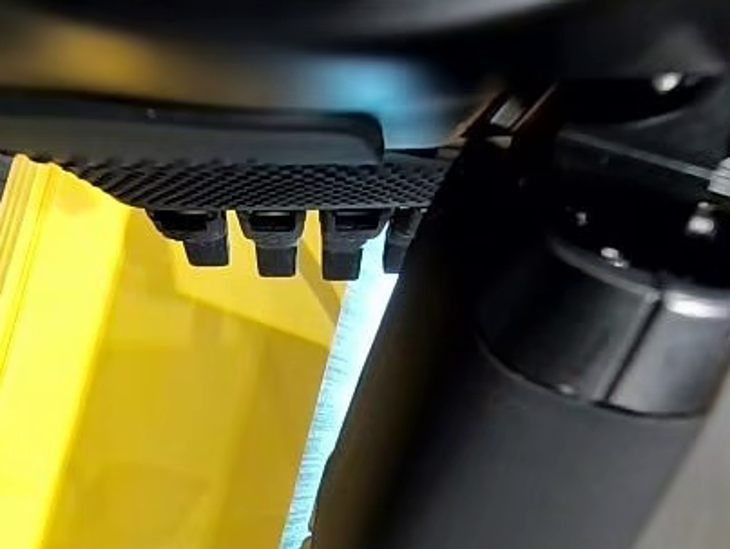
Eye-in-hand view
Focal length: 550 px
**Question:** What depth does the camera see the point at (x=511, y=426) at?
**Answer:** 57 mm

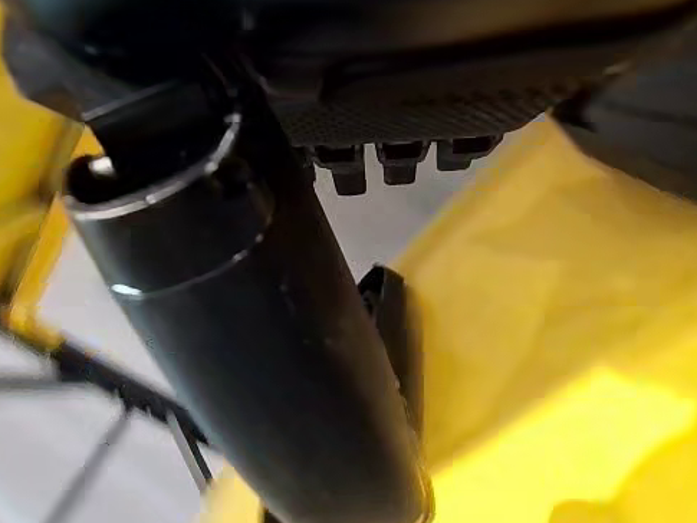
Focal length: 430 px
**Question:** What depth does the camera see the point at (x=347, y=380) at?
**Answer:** 64 mm

